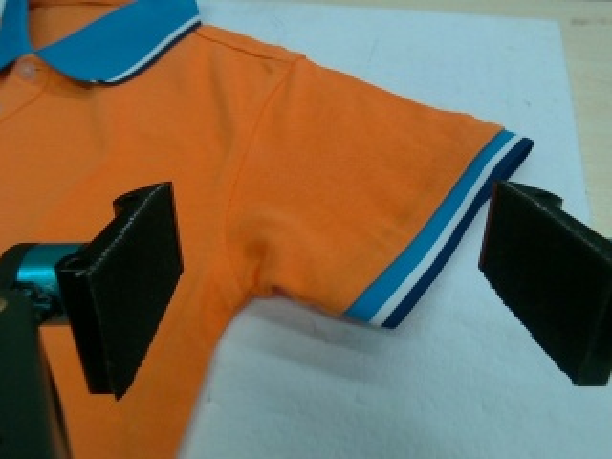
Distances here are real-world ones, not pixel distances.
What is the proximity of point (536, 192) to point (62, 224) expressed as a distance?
0.205 meters

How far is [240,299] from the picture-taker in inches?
6.88

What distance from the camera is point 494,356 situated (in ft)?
0.505

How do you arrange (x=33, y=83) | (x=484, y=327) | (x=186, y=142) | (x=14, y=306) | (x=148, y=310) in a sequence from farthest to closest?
(x=33, y=83) → (x=186, y=142) → (x=484, y=327) → (x=148, y=310) → (x=14, y=306)

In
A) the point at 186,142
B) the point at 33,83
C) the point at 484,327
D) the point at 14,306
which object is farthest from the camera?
the point at 33,83

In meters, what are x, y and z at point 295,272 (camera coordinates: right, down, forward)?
(-0.004, 0.018, 0.176)

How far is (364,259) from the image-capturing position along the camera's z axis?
17.9 centimetres

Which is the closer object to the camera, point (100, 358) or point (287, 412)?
point (100, 358)

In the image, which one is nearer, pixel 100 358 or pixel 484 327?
pixel 100 358

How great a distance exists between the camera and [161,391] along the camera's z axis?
0.151 metres

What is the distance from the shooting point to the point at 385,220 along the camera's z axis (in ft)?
0.638

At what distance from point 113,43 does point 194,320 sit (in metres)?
0.226

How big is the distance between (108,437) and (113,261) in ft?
0.328

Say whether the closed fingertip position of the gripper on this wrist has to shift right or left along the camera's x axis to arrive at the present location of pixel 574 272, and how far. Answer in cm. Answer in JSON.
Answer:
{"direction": "right", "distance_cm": 4.4}

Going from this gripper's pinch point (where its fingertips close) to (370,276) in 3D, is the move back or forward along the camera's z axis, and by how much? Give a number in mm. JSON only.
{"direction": "forward", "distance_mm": 59}

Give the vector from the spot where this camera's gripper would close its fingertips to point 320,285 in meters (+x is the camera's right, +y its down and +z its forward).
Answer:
(-0.001, 0.017, 0.058)

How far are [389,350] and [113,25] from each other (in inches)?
11.37

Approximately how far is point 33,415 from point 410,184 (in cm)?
18.8

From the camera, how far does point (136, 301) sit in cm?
8.3

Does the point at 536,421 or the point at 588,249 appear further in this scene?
the point at 536,421

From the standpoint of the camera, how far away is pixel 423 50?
0.290 metres

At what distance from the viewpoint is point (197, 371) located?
15.5cm

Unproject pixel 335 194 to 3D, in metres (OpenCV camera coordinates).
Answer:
(0.015, -0.018, 0.208)

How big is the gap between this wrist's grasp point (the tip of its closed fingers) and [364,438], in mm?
70

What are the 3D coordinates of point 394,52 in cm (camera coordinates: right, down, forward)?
(6.2, -12.3, 29.0)

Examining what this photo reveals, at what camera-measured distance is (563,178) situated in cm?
20.9
